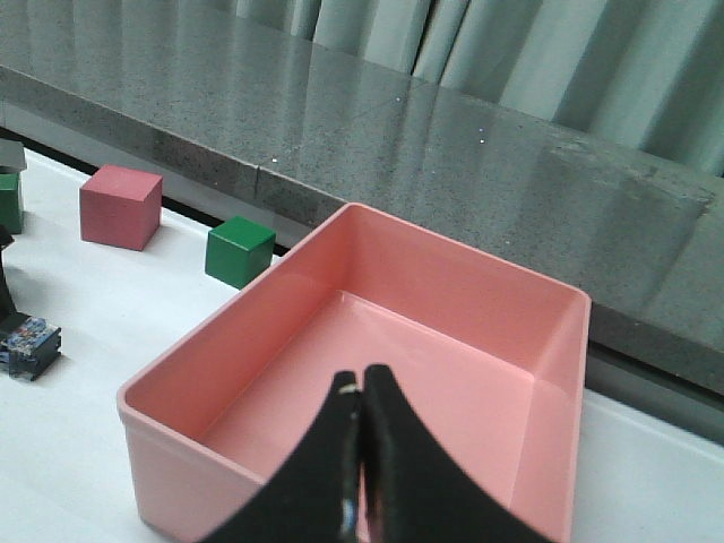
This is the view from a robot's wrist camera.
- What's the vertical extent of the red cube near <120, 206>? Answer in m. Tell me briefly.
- It stands 0.060 m high.
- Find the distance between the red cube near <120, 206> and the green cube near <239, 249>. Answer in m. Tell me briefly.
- roughly 0.125 m
